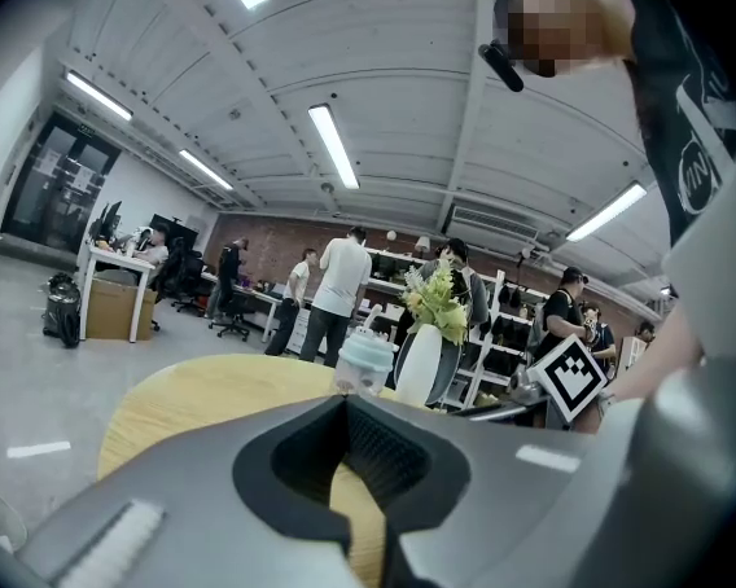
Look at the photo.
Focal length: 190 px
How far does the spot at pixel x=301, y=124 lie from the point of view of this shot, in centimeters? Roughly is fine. 199 centimeters
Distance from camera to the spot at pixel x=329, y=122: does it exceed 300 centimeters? no
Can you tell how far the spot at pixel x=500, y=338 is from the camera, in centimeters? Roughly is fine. 249 centimeters
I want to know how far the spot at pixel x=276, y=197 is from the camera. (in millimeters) 4130 millimeters
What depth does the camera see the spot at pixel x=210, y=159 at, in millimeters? 2677 millimeters
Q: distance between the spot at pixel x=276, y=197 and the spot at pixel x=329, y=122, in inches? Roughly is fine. 127 inches
